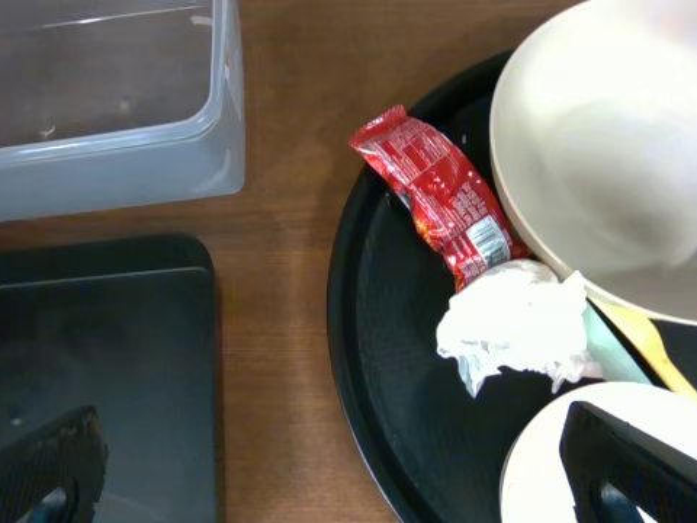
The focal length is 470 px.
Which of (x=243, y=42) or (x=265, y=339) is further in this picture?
(x=243, y=42)

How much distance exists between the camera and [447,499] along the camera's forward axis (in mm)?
252

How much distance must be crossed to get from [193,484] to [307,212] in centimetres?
17.4

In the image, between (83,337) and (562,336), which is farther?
(83,337)

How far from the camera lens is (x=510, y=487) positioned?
0.687 feet

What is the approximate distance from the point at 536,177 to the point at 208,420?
24.6 centimetres

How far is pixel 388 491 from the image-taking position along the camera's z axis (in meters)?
0.24

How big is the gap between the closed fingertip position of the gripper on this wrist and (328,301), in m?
0.17

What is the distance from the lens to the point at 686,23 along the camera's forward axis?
0.947 ft

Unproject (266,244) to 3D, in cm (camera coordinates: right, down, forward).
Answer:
(-5.3, -1.1, 30.2)

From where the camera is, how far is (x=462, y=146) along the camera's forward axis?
1.019 feet

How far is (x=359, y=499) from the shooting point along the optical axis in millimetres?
256

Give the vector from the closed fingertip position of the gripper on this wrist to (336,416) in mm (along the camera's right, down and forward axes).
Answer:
(-4, 55, 174)

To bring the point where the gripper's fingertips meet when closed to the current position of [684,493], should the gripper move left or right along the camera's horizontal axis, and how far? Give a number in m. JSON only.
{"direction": "right", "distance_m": 0.048}

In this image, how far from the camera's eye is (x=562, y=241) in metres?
0.28

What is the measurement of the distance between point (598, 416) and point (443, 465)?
0.629ft

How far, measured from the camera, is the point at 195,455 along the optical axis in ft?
0.86

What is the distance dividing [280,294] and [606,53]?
0.830ft

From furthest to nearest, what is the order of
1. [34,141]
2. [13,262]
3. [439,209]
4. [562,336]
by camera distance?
[34,141], [13,262], [439,209], [562,336]

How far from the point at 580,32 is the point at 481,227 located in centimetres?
13.3

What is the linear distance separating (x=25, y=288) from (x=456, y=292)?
0.891 ft

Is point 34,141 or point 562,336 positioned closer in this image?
point 562,336

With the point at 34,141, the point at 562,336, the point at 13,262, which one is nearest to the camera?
the point at 562,336

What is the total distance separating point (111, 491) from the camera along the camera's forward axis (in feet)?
0.85

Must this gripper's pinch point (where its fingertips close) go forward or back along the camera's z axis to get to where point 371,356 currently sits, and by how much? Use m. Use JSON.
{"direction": "forward", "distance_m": 0.179}

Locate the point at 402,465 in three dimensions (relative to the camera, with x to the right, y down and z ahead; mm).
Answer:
(29, 111, 256)

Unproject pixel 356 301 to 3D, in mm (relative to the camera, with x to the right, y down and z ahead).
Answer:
(5, 24, 281)
